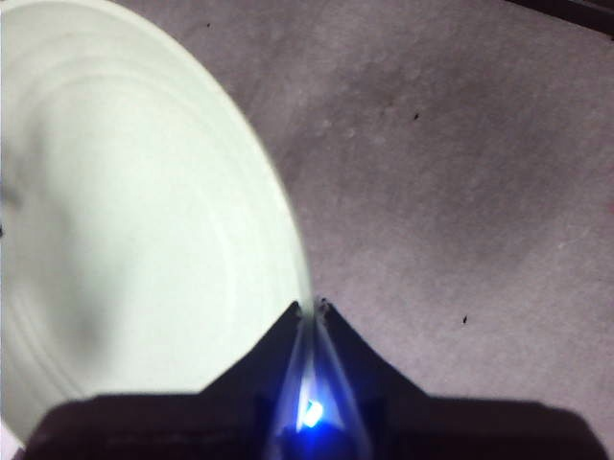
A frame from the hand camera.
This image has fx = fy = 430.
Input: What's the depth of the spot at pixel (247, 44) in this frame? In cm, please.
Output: 39.3 cm or so.
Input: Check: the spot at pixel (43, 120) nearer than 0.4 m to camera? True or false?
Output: true
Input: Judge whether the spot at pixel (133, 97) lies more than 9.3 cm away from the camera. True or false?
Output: true
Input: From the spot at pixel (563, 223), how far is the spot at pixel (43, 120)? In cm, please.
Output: Roughly 32.4 cm in a straight line.
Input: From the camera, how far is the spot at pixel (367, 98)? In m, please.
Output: Looks like 0.361 m.
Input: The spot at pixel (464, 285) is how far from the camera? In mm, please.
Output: The spot at pixel (464, 285) sits about 338 mm away.
